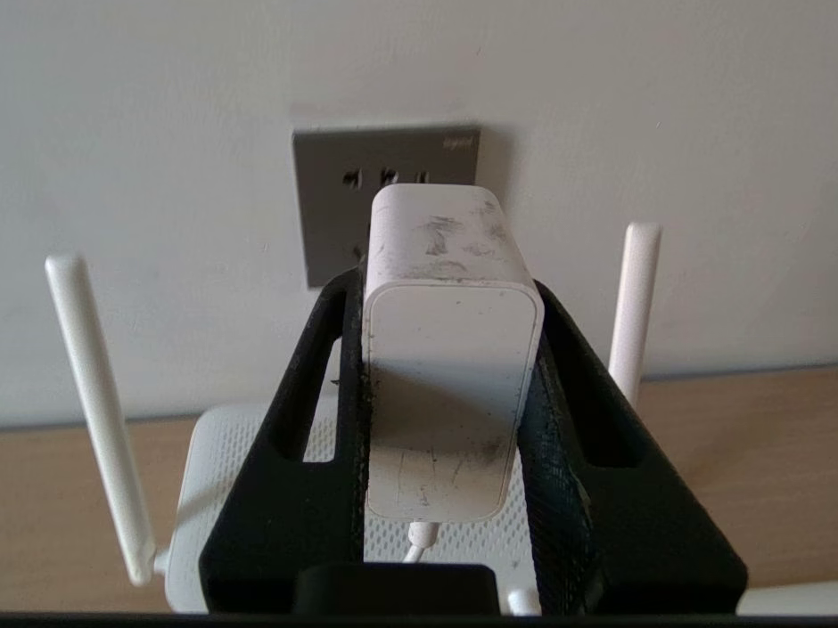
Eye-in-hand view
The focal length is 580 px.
The width of the white adapter is 29 mm.
Looking through the camera, the white adapter is about 91 mm away.
The white adapter at (454,305) and the wall socket at (343,163) sit about 196 mm from each other.
The depth of the wall socket is 272 mm.
